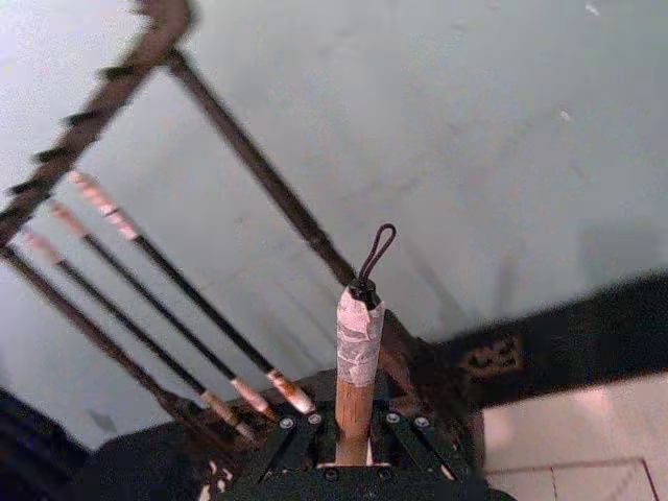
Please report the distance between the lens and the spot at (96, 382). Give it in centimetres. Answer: Approx. 69.9 centimetres
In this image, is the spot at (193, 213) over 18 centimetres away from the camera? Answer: Yes
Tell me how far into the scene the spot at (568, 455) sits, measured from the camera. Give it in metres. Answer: Approx. 0.261 metres
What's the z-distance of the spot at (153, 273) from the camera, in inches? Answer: Approx. 19.5 inches
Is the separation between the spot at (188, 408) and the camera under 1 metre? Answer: Yes
